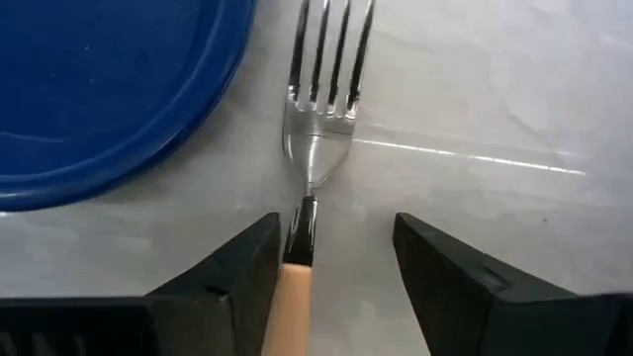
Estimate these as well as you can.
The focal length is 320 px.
(1) left/right distance from the fingertips to the fork seen at column 318, row 129
Answer in inches. Use a full sentence.
Solution: The left-right offset of the fork seen at column 318, row 129 with respect to the end effector is 0.4 inches left.
(2) What is the forward (approach-axis) distance from the jaw tips to the fork seen at column 318, row 129 in inches? Use a full sentence.
Solution: Measured along the approach axis, the fingertips are short of the fork seen at column 318, row 129 by 0.4 inches.
(3) how much up/down does the arm need to go, in the gripper's own frame, to face the fork seen at column 318, row 129 straight on
Answer in inches. Use a full sentence.
Solution: The gripper's vertical error to the fork seen at column 318, row 129, expressed in its own frame, is 1.3 inches up.
